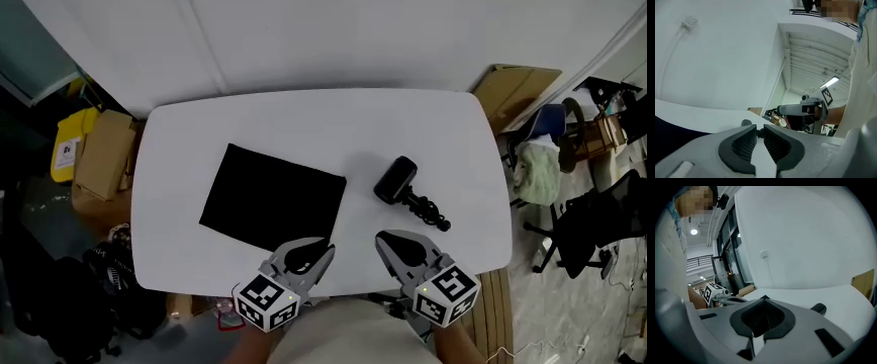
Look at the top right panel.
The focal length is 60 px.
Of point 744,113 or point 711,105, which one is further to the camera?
point 744,113

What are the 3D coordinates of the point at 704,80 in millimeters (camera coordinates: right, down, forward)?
(-469, -71, 376)

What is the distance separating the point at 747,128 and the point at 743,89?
781mm

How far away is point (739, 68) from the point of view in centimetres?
66.9

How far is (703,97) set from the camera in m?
0.392

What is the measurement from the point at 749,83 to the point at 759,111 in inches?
35.32

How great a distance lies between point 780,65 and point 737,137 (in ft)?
6.630

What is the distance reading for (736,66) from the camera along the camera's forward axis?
62.1 cm

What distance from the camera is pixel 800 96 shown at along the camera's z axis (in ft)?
13.388

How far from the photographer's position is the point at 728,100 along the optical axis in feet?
2.102

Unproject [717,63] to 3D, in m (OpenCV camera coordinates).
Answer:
(-0.394, -0.212, 0.438)

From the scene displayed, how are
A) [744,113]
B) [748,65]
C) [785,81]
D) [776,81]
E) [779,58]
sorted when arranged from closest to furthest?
[744,113]
[748,65]
[779,58]
[776,81]
[785,81]

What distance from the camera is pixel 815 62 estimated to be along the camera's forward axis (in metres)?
1.738

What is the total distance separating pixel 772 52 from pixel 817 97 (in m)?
1.290

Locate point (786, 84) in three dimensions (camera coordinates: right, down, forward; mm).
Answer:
(1275, -264, 4024)

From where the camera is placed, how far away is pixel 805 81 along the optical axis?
9.917 feet

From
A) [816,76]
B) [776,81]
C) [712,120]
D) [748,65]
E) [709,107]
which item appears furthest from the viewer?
[816,76]

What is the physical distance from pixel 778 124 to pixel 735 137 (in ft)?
9.456

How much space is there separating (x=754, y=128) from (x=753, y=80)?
2.972ft

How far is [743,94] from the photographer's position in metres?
0.845

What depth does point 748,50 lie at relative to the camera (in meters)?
0.695

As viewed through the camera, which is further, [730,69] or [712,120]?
[730,69]

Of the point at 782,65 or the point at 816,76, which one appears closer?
the point at 782,65
